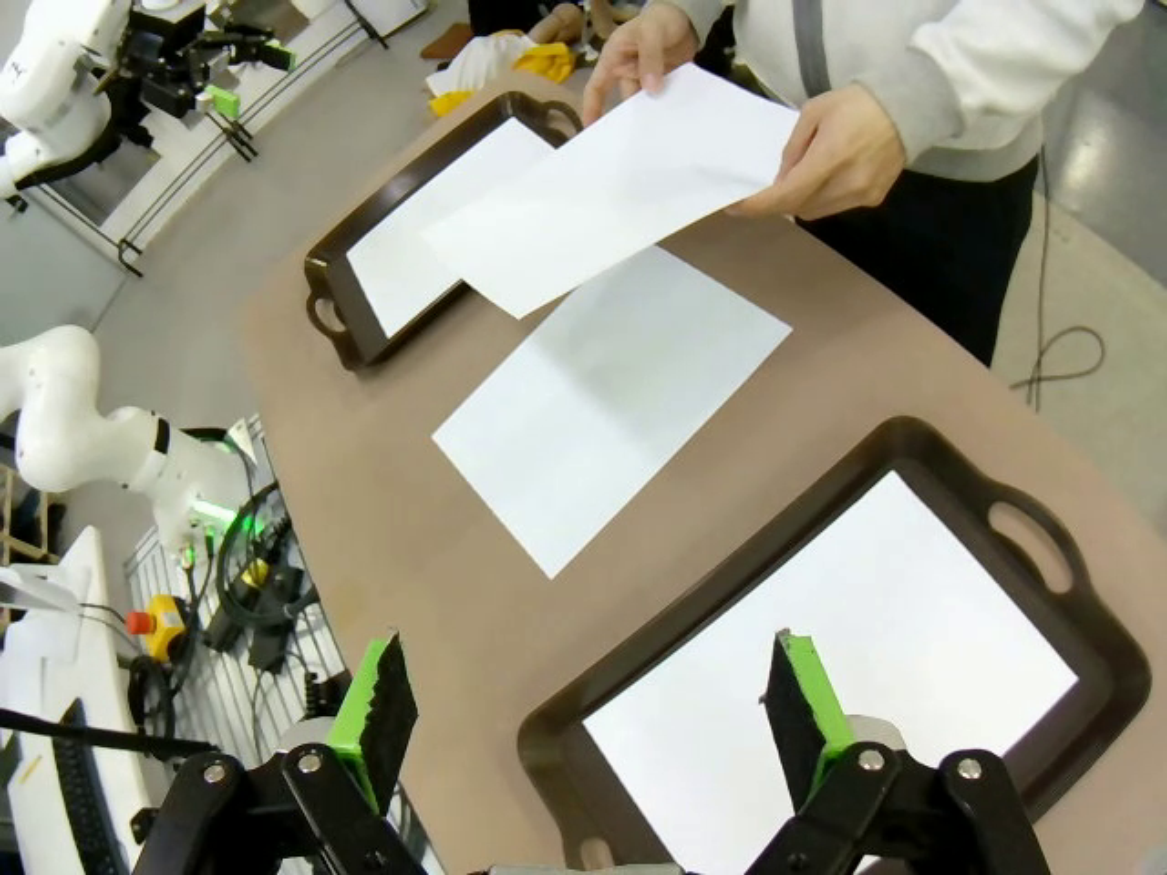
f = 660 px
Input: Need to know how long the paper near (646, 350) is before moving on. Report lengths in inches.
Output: Approximately 11.6 inches
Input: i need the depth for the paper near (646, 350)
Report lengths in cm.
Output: Approximately 58.7 centimetres
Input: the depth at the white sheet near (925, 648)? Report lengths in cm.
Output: Approximately 39.7 centimetres
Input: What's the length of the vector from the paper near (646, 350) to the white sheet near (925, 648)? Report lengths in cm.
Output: Approximately 34.6 centimetres
